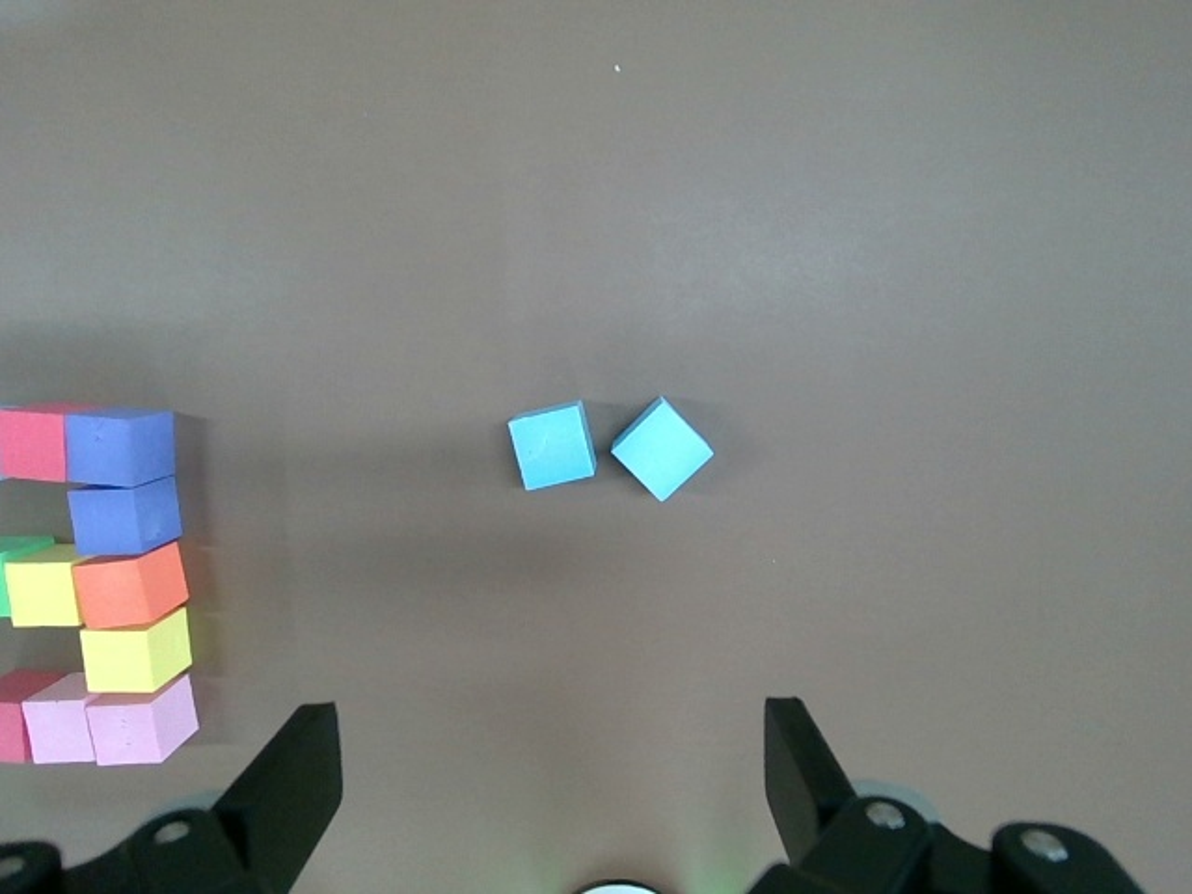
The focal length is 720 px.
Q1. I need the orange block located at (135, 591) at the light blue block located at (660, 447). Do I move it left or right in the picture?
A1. right

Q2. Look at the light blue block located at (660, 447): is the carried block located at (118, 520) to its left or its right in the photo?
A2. left

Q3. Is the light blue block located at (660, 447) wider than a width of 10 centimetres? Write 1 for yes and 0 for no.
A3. 0

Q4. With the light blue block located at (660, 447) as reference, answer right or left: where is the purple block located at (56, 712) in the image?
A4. left

